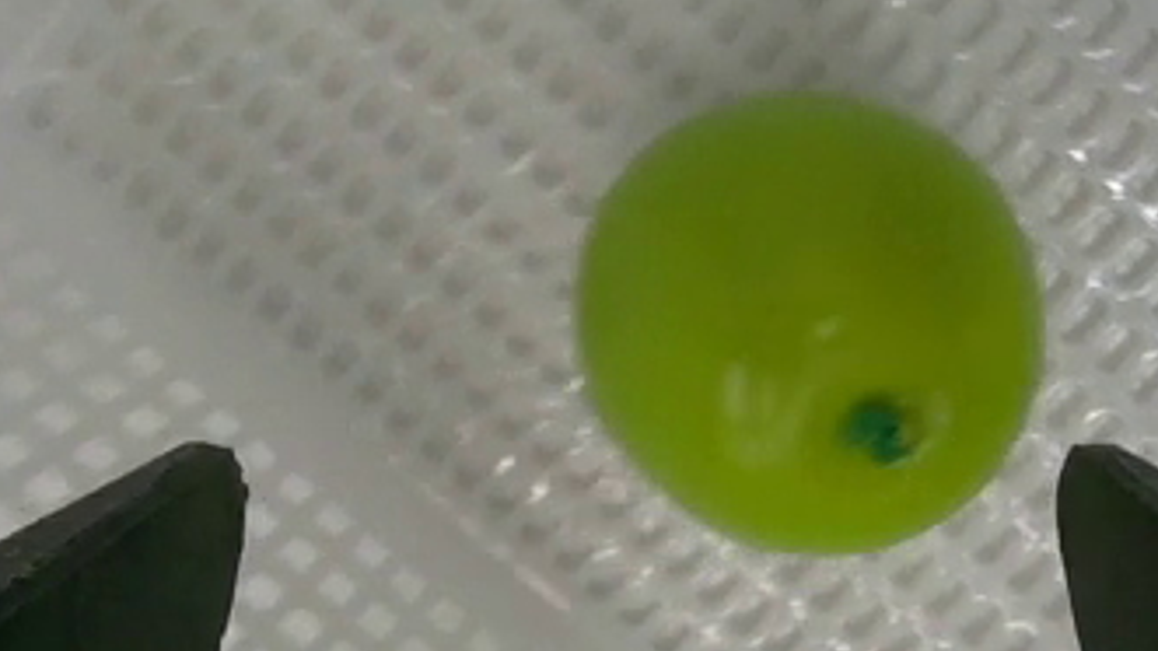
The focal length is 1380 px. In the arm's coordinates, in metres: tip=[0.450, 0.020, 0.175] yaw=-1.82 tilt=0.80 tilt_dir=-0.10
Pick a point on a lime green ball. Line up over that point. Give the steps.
Lime green ball: pixel (809, 292)
Where the gripper would land: (718, 376)
Offset right in the image ≈ 0.014 m
Offset up in the image ≈ 0.014 m
Image right, in the arm's axes = (cos(yaw), sin(yaw)) = (cos(-1.82), sin(-1.82)) = (-0.247, -0.969)
Image up, in the arm's axes = (-sin(yaw), cos(yaw)) = (0.969, -0.247)
Move = offset right · image right + offset up · image up = 0.014 · (-0.247, -0.969) + 0.014 · (0.969, -0.247) = (0.010, -0.017) m
Goal = tip + move = (0.450, 0.020) + (0.010, -0.017) = (0.460, 0.003) m
Distance to move = √(0.010² + (-0.017)²) = 0.01972 m
Lined up to begin with (within 0.02 m)? 0.01972 < 0.02, so yes
